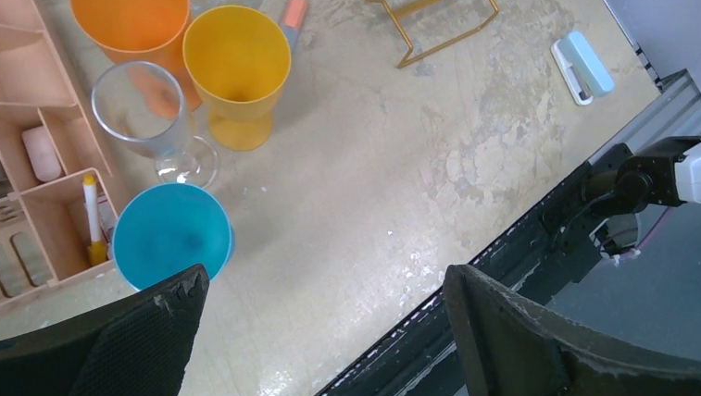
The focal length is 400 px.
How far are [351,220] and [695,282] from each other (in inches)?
22.18

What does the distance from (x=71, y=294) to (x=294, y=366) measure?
0.817ft

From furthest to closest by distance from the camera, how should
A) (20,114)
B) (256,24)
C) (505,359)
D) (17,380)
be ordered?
(20,114)
(256,24)
(505,359)
(17,380)

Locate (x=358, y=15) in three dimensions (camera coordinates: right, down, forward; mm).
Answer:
(11, -243, 532)

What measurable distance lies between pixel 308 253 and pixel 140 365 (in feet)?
1.242

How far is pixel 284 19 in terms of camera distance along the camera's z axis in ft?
1.612

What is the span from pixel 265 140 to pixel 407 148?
0.184 m

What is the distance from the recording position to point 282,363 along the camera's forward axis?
45.6 centimetres

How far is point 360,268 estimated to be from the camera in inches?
19.37

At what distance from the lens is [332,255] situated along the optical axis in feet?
1.593

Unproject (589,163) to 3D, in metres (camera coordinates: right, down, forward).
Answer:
(0.362, -0.052, 0.595)

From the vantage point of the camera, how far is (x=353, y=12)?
53.0 cm

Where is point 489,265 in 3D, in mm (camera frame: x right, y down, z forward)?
(187, 91, 532)

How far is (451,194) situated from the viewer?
534 millimetres

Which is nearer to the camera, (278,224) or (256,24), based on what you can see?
(256,24)

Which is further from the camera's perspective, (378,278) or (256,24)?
(378,278)

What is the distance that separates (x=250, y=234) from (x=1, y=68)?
0.296 metres

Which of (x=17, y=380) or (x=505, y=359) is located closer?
(x=17, y=380)

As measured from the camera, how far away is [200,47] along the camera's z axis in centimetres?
33.4

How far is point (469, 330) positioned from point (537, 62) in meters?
0.580

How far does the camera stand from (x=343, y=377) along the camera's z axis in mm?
469

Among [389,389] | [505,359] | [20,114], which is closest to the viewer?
[505,359]

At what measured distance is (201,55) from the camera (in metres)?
0.340
